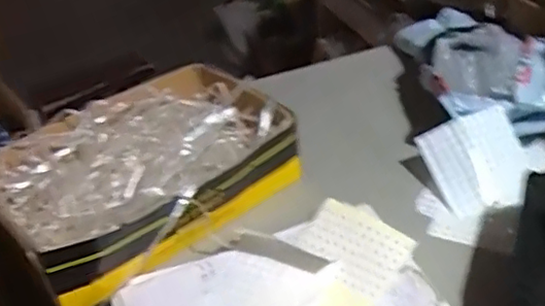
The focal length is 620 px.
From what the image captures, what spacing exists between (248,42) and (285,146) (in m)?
1.97

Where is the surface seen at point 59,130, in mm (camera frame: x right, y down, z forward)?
(-272, -29, 817)

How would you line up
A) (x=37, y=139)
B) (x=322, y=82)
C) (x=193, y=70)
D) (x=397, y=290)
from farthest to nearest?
(x=322, y=82)
(x=193, y=70)
(x=37, y=139)
(x=397, y=290)

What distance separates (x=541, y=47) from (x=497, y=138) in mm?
164

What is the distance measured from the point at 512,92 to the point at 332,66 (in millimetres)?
364

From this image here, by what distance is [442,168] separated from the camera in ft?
2.55

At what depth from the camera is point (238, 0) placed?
2.69 m

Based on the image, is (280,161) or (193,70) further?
(193,70)

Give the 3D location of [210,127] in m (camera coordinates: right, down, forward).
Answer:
(-0.078, -0.032, 0.793)

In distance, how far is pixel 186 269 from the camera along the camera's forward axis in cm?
71.8

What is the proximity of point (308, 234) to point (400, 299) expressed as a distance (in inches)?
5.33

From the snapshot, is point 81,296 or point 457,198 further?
point 457,198

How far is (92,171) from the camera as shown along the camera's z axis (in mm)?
762

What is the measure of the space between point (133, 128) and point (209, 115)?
0.352 ft

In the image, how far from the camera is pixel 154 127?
82.8 centimetres

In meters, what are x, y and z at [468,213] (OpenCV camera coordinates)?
(0.243, 0.075, 0.751)

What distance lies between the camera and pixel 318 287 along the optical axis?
66.6 centimetres

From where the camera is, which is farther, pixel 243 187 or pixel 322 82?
pixel 322 82

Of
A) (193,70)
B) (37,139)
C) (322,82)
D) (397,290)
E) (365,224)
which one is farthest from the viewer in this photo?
(322,82)

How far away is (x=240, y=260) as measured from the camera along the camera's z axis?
717mm

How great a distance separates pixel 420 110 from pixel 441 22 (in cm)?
16.1

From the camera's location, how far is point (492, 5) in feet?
3.33

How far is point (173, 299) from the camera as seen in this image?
68.7cm
